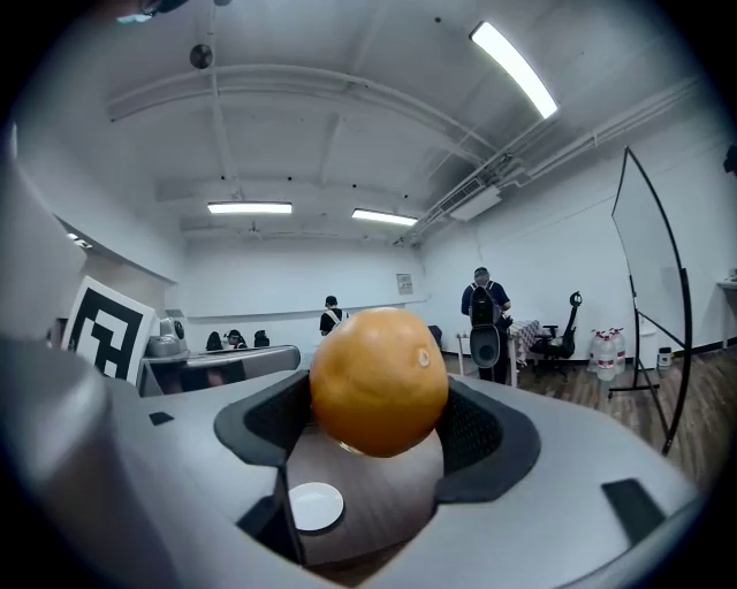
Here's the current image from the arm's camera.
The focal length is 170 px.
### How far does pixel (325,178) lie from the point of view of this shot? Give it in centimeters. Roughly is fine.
270

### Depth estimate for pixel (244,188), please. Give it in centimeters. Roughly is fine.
254

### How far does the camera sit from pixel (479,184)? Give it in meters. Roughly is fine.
2.39

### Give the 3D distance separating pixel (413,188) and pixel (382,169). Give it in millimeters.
853

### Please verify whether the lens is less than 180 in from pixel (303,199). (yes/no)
yes

